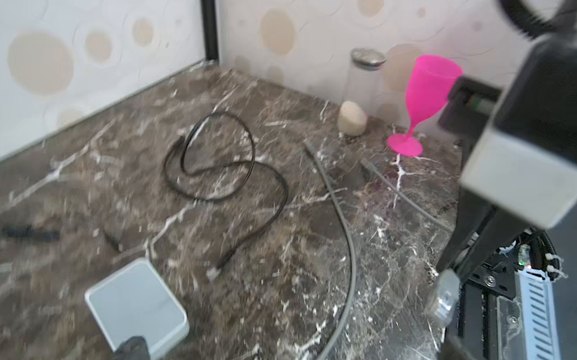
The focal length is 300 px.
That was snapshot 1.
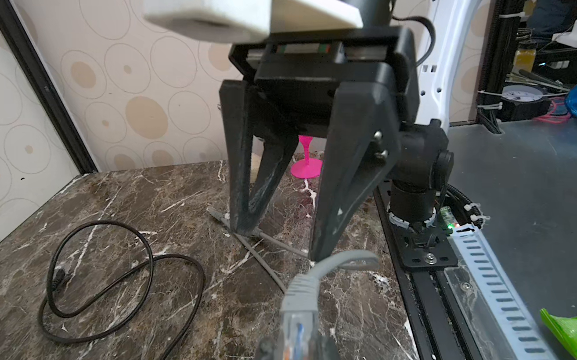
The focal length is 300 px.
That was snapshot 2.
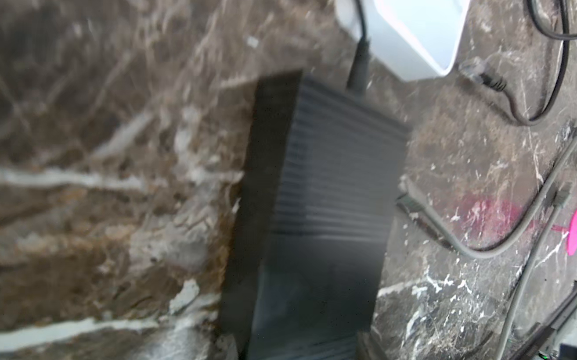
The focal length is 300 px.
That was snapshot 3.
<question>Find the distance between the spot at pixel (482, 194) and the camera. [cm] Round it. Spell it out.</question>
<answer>Twenty-five centimetres</answer>
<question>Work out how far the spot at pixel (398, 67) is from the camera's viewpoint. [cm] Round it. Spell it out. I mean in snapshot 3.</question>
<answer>Fifteen centimetres</answer>
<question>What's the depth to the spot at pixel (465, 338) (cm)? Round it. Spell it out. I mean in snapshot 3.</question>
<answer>Twenty-six centimetres</answer>
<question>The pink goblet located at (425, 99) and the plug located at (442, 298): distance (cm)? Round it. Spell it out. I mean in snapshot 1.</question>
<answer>Forty-five centimetres</answer>
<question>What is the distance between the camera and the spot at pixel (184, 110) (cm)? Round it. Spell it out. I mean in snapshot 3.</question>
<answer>Ten centimetres</answer>
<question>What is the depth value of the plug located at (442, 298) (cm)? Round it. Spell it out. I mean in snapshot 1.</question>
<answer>Sixteen centimetres</answer>
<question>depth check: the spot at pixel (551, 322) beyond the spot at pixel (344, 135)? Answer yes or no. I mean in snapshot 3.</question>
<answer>Yes</answer>
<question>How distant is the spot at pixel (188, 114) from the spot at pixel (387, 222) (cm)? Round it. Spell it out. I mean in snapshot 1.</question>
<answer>Forty-five centimetres</answer>
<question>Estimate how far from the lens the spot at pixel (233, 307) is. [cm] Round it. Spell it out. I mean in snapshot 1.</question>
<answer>Thirty-five centimetres</answer>
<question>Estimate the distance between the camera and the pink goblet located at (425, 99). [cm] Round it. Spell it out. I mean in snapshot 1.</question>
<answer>Fifty-three centimetres</answer>
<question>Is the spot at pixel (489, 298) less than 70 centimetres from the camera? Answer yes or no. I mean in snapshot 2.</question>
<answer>Yes</answer>
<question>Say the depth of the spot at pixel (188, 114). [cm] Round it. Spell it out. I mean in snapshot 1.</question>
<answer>Sixty-four centimetres</answer>
